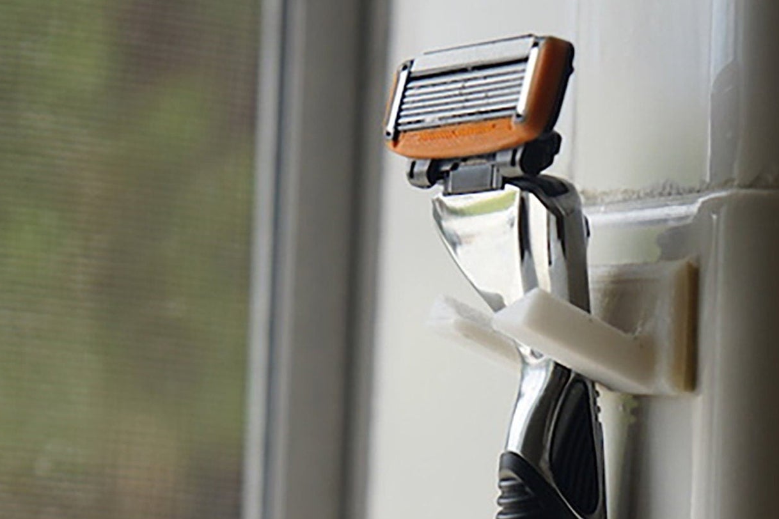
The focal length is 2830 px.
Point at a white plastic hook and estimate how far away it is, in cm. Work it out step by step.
Position in the image: (602, 337)
Opposite edges: (428, 323), (692, 330)
Apparent size = sqrt((692 - 428)^2 + (330 - 323)^2) = 264 px
True size: about 3.5 cm
Distance = focal length * true size / apparent size = 2830 * 3.5 / 264 = 37.5 cm
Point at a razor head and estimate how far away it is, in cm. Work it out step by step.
Position in the image: (479, 100)
Opposite edges: (385, 127), (572, 70)
Apparent size = sqrt((572 - 385)^2 + (127 - 70)^2) = 195 px
True size: about 2.6 cm
Distance = focal length * true size / apparent size = 2830 * 2.6 / 195 = 37.7 cm
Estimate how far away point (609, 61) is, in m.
0.389
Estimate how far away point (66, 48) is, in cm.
45.8
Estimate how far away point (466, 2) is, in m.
0.436
